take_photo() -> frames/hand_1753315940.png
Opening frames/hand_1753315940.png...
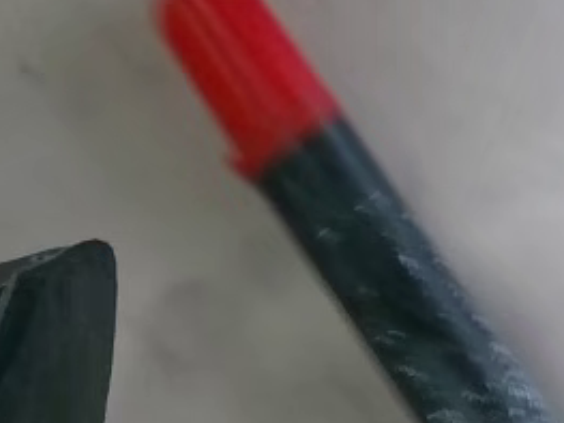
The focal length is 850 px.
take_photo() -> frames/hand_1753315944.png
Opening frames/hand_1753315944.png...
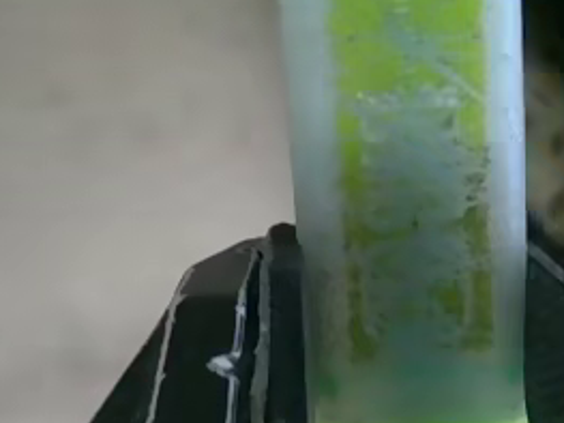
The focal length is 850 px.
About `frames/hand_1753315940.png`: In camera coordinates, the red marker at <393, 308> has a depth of 0.119 m.
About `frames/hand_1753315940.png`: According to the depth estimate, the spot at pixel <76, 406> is 0.086 m from the camera.
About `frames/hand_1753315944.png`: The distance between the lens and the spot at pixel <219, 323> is 0.075 m.
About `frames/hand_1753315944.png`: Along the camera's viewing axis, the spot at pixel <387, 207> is 0.085 m out.
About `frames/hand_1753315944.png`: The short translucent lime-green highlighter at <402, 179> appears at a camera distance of 0.084 m.
